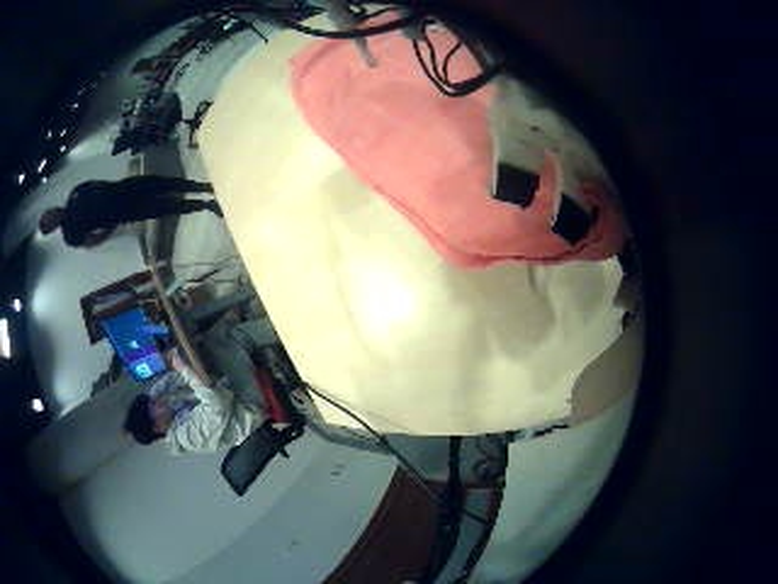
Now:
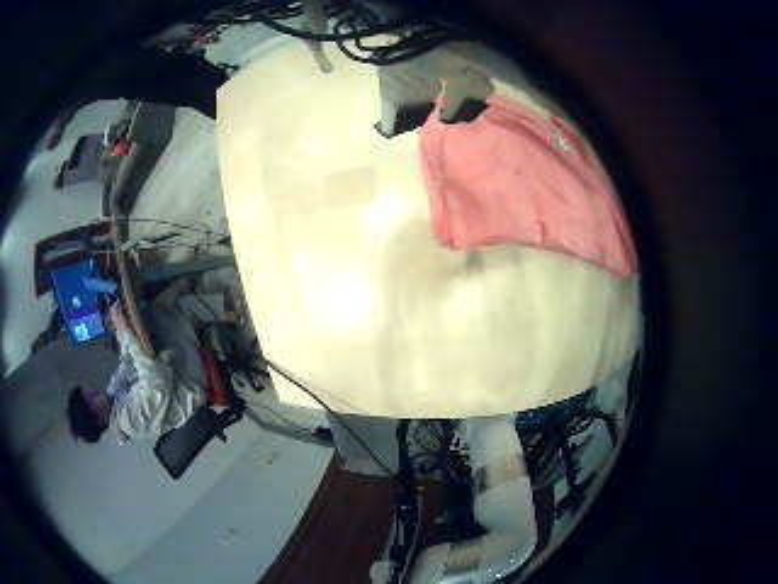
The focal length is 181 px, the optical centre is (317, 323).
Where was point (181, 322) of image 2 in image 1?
[235, 349]
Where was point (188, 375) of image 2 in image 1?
[246, 397]
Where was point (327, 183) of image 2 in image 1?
[315, 200]
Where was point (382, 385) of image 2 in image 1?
[424, 403]
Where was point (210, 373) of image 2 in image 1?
[268, 393]
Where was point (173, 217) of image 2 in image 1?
[211, 256]
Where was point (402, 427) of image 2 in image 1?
[454, 442]
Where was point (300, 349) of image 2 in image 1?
[333, 371]
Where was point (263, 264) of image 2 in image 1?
[282, 294]
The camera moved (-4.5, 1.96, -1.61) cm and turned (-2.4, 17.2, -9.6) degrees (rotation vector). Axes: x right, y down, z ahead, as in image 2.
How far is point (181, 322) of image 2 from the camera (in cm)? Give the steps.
Same point in image 1: (235, 349)
Lens distortion: too large to triangulate
Depth ~ 87.5 cm
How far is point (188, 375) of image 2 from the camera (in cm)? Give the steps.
Same point in image 1: (246, 397)
Lens distortion: too large to triangulate
Depth ~ 83.1 cm
